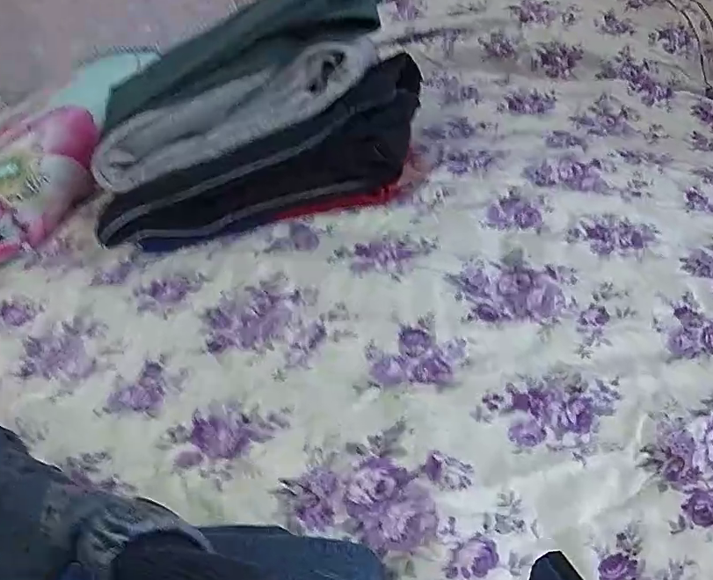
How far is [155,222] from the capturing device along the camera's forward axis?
0.43 meters

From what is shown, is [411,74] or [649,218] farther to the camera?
[411,74]

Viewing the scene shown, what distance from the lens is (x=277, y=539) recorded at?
0.579 feet

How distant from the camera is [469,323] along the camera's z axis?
29.5 cm

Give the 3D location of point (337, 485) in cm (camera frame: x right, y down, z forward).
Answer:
(-0.8, 8.2, 21.8)

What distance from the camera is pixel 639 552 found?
0.551ft

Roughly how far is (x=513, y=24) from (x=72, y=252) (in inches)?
22.12

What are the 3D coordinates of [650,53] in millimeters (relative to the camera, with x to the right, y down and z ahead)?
(342, -296, 529)

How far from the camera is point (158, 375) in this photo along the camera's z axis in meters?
0.32

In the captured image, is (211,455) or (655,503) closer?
(655,503)

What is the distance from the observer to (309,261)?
374 mm

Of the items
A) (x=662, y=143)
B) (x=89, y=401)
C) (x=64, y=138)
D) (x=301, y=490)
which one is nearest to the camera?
(x=301, y=490)

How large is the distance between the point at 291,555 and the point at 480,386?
0.13m

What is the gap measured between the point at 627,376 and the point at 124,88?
0.45 m

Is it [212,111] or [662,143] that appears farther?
[662,143]

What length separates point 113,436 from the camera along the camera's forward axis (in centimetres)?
27.8

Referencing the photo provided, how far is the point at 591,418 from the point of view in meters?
0.23

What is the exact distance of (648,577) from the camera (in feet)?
0.52

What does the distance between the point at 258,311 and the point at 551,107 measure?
417 millimetres

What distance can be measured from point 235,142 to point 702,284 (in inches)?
13.53

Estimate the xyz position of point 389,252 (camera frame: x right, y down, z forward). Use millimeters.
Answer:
(22, -26, 363)

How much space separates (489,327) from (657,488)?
12.7 cm

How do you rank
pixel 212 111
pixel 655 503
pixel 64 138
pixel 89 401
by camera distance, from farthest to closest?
pixel 64 138 > pixel 212 111 > pixel 89 401 > pixel 655 503
